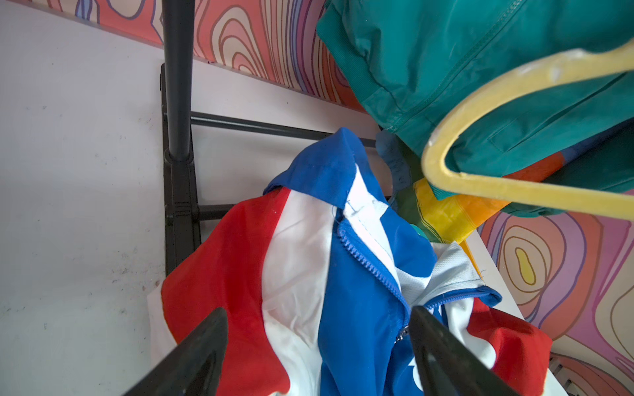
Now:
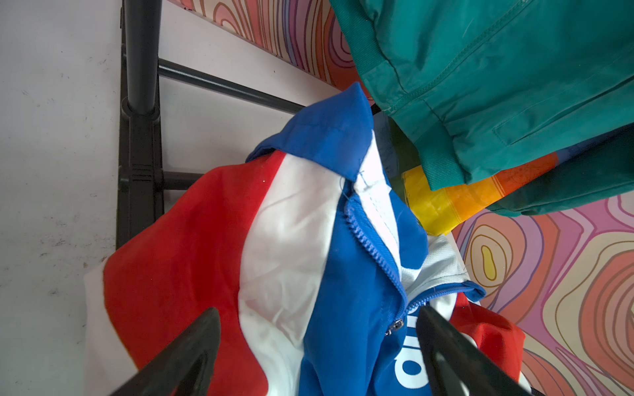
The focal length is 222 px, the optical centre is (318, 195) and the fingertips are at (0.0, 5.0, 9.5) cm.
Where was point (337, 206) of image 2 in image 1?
[332, 229]
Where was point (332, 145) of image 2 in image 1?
[324, 181]
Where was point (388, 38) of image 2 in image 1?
[380, 69]
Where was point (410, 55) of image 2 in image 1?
[402, 80]
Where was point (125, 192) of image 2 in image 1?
[171, 226]
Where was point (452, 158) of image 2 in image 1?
[454, 168]
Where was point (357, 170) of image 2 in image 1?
[344, 199]
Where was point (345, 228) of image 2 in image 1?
[340, 247]
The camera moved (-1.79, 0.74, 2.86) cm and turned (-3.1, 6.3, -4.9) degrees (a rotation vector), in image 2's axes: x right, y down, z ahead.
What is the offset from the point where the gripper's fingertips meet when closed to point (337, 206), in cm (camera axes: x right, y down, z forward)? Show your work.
Same point in image 1: (332, 229)
Lens distortion: small
Corrected for the turn = (332, 229) rotated by (3.1, -6.3, 4.9) degrees = (305, 217)
Shift in x = 305 - 337 = -32 px
Pixels from centre = 305 - 318 = -13 px
Depth = (focal length * move right - pixels from centre * move ahead) / shift = (222 * (-1.79) - (-13) * 2.86) / (-32) = (-397.38 - (-37.18)) / (-32) = -360.2 / (-32) = 11.3 cm
Right of the camera = (x - centre x) * depth / focal length = (337 - 318) * 11.3 / 222 = 1.0 cm
Down from the camera = (y - centre y) * depth / focal length = (206 - 195) * 11.3 / 222 = 0.6 cm
From the fingertips = (right, down, depth) - fingertips = (1.0, 0.6, 11.3) - (0.0, 5.0, 9.5) = (1.0, -4.4, 1.8) cm
Between the fingers? no
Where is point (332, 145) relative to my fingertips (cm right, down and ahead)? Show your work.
Same point in image 1: (324, 181)
Lens distortion: small
Corrected for the turn = (324, 181) rotated by (3.1, -6.3, 4.9) degrees = (301, 168)
Shift in x = 301 - 332 = -31 px
Pixels from centre = 301 - 318 = -17 px
Depth = (focal length * move right - pixels from centre * move ahead) / shift = (222 * (-1.79) - (-17) * 2.86) / (-31) = (-397.38 - (-48.62)) / (-31) = -348.76 / (-31) = 11.3 cm
Right of the camera ~ 0.7 cm
Down from the camera ~ -2.3 cm
From the fingertips = (right, down, depth) - fingertips = (0.7, -2.3, 11.3) - (0.0, 5.0, 9.5) = (0.7, -7.3, 1.8) cm
Between the fingers? no
